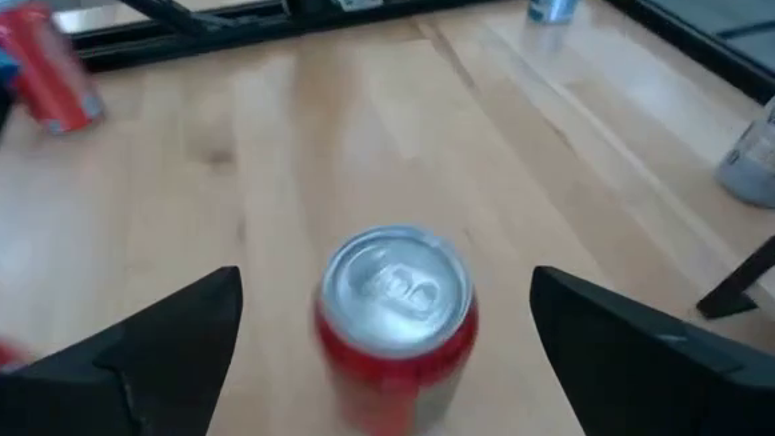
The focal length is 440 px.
Right now, the red Coca-Cola can at pixel (18,39) is 411 mm from the gripper tips.
